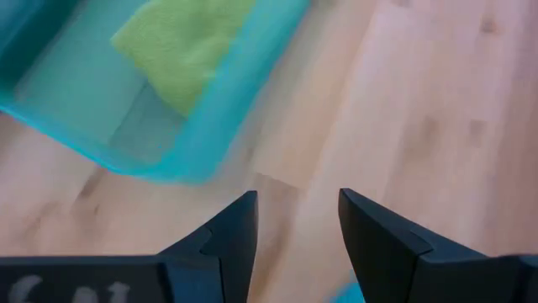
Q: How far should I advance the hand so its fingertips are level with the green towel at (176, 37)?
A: Around 4.4 inches
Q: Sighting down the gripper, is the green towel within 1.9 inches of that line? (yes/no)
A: No
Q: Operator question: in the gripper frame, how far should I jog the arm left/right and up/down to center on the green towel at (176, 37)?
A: 3.1 inches to the left; 2.7 inches up
